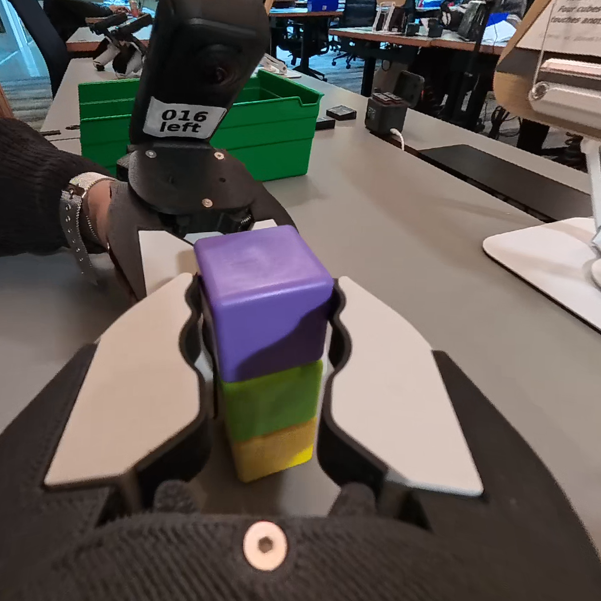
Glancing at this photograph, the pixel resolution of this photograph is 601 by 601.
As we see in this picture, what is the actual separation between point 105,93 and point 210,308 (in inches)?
21.98

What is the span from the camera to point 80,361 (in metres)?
0.082

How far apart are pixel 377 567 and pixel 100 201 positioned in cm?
26.6

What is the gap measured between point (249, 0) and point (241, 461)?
19.8 cm

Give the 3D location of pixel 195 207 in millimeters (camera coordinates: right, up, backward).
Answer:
(-57, 49, -182)

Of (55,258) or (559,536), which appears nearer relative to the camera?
(559,536)

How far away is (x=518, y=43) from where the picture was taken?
0.987 feet

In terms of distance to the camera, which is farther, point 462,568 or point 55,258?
point 55,258

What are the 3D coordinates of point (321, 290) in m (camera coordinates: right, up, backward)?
(0.006, 0.003, -0.120)

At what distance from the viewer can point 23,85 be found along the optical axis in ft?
14.289

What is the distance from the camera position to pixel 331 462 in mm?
77

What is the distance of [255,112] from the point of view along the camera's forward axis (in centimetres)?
41.3

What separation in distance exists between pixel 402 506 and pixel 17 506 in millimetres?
65

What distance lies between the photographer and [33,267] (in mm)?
318

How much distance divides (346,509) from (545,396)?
0.238m

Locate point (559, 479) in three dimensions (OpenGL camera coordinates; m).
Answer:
(0.134, -0.094, -0.205)

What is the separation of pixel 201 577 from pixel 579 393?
0.912 feet

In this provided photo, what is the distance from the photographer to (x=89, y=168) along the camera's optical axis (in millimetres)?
266

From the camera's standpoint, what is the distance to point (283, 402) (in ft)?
0.489

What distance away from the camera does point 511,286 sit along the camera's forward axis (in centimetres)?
33.3
